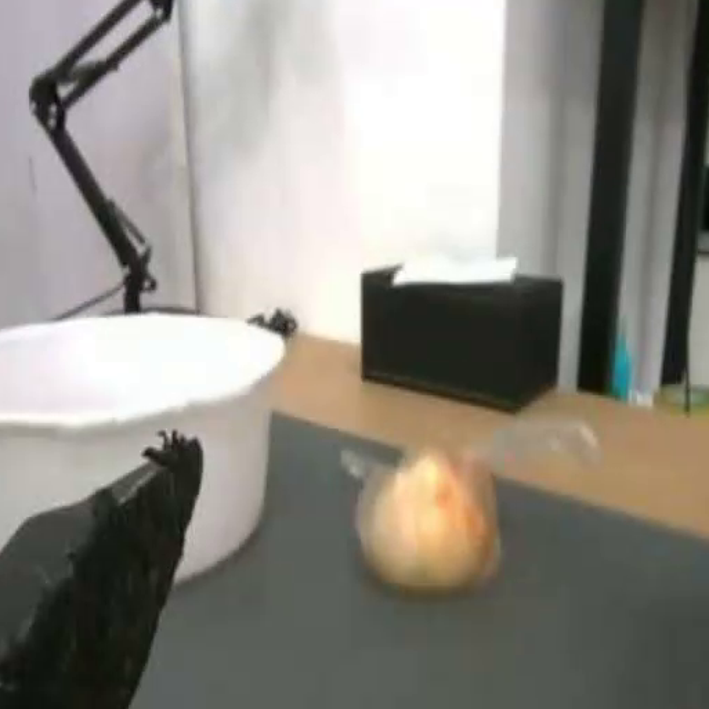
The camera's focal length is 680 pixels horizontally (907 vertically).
At full length, the black tissue box at [480, 342] measures close to 9.0 inches.
From the lens, the black tissue box at [480, 342] is about 28.3 inches away.
